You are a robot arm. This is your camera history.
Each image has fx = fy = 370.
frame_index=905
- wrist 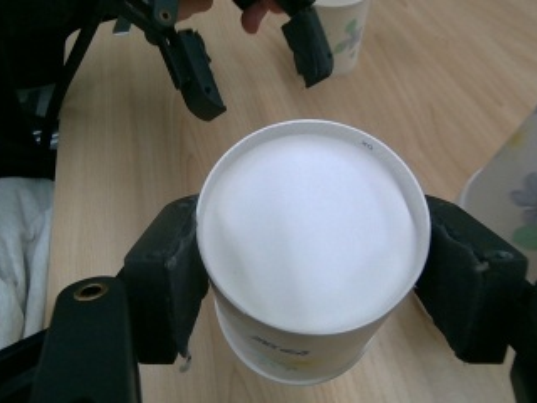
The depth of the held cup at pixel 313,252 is 8cm.
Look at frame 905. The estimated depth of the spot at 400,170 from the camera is 9cm.
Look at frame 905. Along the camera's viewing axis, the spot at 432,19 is 40cm out.
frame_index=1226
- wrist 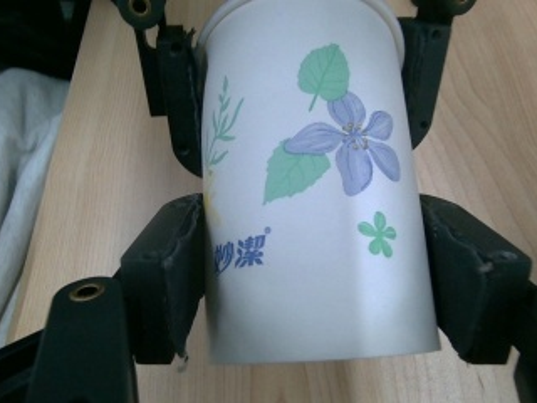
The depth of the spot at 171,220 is 8cm.
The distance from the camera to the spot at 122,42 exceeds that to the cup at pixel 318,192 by 20cm.
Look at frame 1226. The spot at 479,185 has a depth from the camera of 18cm.
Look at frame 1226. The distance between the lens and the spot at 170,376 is 16cm.
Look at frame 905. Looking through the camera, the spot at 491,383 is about 21cm away.
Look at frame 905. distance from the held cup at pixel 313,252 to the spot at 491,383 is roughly 20cm
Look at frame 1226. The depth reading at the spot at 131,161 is 21cm.
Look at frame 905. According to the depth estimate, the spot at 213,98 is 17cm from the camera.
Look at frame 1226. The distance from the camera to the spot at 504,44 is 22cm.
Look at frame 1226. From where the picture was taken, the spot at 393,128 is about 7cm away.
